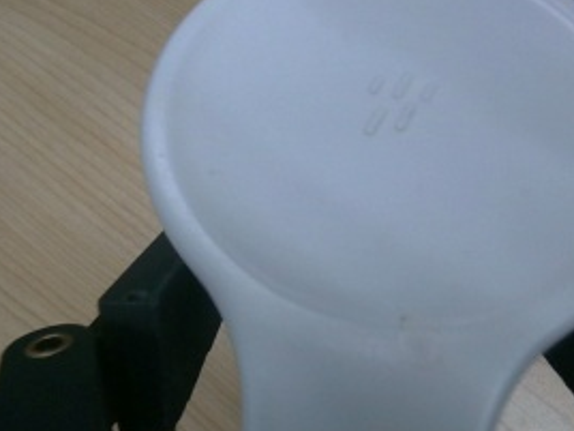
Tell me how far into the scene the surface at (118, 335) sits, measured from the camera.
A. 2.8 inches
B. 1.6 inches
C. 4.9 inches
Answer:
A
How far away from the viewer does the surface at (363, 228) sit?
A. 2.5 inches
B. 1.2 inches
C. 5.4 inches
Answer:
A
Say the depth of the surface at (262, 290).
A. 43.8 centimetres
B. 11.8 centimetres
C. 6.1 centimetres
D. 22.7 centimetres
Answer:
C
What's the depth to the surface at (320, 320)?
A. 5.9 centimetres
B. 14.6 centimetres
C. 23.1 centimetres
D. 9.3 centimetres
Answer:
A
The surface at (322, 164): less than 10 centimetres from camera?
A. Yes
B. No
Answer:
A
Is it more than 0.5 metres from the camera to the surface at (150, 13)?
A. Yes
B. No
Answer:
B
